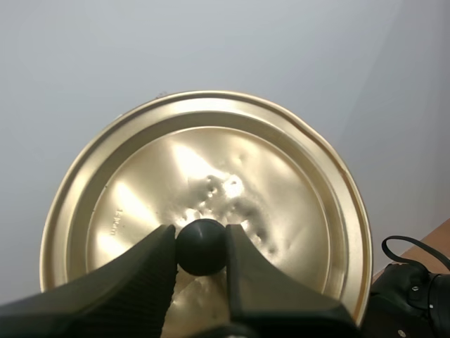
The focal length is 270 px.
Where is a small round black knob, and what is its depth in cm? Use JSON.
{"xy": [200, 241], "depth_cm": 12.1}
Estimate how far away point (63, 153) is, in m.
0.37
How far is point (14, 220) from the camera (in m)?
0.37
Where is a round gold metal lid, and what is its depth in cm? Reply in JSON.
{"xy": [223, 156], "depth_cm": 15.8}
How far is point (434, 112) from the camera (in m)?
0.59
